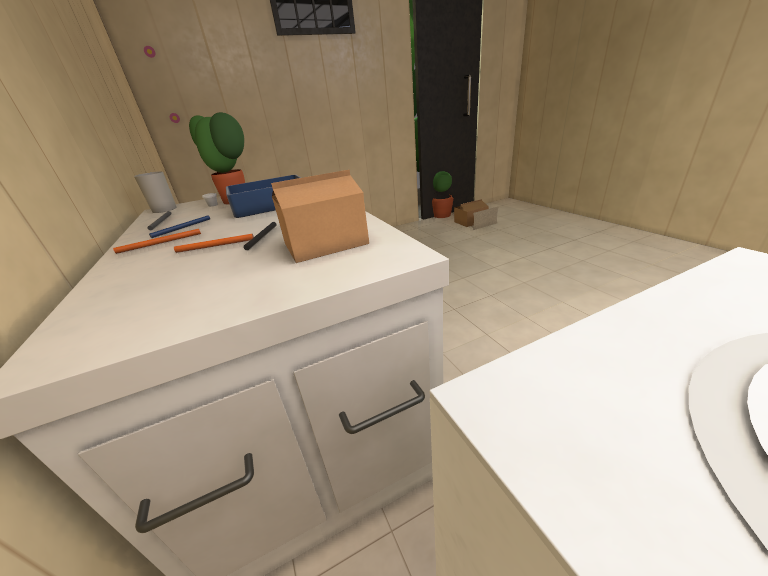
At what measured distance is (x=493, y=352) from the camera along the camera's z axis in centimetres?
163.4

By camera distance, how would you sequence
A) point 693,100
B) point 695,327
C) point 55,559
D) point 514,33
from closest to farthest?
point 695,327 < point 55,559 < point 693,100 < point 514,33

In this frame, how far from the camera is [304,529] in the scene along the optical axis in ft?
2.940

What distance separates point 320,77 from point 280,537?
3.034 meters

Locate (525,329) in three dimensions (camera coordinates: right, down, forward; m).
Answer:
(0.801, 0.235, 1.768)

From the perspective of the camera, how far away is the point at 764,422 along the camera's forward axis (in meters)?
0.281

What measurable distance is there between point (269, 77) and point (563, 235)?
283.4cm

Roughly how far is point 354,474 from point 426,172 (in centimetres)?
311.9

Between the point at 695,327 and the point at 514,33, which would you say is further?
the point at 514,33

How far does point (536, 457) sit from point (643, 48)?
11.364ft

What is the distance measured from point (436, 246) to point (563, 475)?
2724 mm

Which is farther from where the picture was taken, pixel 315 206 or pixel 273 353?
pixel 315 206

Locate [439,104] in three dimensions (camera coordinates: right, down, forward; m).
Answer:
(0.557, -1.842, 3.137)

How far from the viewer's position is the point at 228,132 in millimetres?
1269

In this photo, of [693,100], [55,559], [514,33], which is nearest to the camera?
[55,559]

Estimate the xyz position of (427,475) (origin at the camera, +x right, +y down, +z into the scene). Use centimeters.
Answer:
(15.1, 65.3, 108.8)

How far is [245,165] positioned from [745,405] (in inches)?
119.55

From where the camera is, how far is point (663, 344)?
1.279 feet

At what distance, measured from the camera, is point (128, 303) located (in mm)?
668

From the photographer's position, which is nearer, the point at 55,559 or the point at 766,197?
the point at 55,559

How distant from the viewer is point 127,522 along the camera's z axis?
64.3 cm

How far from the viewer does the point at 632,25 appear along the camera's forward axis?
2.430 meters

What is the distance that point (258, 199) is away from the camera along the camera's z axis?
119.1 cm
